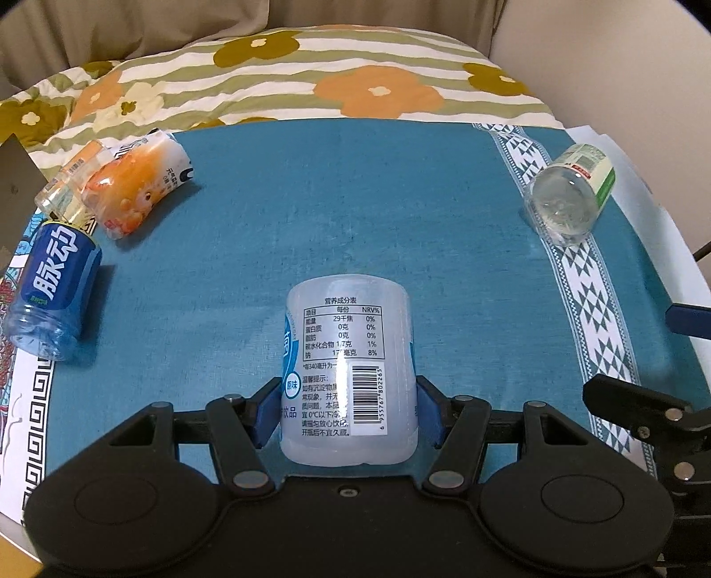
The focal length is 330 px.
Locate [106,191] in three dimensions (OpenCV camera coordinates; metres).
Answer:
(-0.171, -0.083, 0.177)

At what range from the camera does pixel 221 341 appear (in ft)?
0.622

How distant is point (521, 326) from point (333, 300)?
142mm

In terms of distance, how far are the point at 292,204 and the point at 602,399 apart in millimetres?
229

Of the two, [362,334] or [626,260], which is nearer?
[362,334]

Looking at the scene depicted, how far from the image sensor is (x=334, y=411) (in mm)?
114

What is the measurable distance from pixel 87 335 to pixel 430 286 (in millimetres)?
246

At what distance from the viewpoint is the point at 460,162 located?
269mm

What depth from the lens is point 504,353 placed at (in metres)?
0.193

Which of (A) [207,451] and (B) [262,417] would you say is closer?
(B) [262,417]

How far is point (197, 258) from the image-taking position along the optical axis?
0.704ft

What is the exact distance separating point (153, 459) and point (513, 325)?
210mm

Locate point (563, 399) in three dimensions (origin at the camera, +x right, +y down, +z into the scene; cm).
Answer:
(14.1, 6.0, 17.9)

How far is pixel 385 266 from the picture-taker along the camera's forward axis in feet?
0.707

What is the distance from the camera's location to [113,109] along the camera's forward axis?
0.632 metres

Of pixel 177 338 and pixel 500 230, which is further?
pixel 500 230

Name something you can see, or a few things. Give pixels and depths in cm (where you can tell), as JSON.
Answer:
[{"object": "white cup", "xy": [350, 369], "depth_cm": 11.9}, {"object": "blue cloth", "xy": [356, 200], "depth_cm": 24.0}, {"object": "clear cup", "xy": [67, 182]}]

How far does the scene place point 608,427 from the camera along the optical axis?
0.170 m
